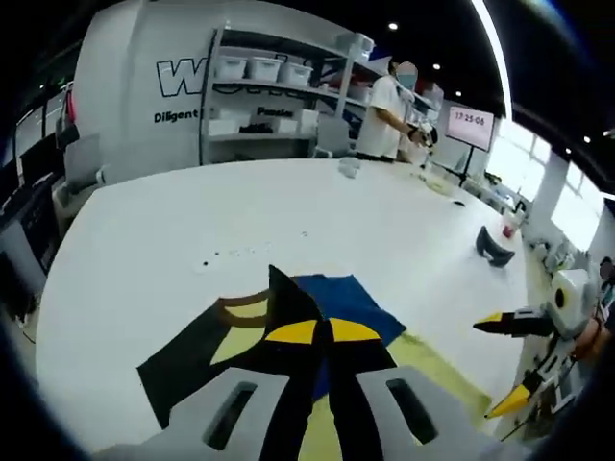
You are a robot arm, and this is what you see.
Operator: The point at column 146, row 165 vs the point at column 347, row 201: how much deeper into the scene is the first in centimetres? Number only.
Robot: 101.4
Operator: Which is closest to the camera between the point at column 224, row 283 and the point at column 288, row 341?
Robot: point at column 288, row 341
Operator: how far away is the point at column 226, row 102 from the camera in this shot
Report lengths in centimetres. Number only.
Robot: 189.7
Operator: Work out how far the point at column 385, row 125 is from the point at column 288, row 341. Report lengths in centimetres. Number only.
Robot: 151.8
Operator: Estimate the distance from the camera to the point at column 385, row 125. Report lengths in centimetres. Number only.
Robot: 125.4
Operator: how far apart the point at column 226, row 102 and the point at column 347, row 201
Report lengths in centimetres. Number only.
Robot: 218.3
